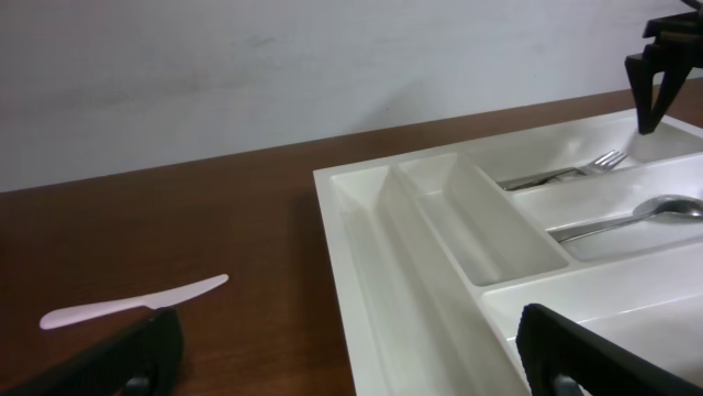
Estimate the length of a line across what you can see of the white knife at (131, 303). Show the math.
Physical size ≈ 17.1 cm
Edge pixels: (39, 323), (221, 284)
Size in the image = sqrt((221 - 39)^2 + (323 - 284)^2) = 186 px
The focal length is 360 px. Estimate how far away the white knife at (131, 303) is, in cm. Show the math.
Depth = focal length * physical size / size in the image = 360 * 17.1 / 186 = 33.1 cm
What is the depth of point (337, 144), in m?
0.600
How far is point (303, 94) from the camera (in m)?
0.583
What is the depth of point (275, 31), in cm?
53.0
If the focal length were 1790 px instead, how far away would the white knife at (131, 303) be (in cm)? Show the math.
Depth = focal length * physical size / size in the image = 1790 * 17.1 / 186 = 164.6 cm
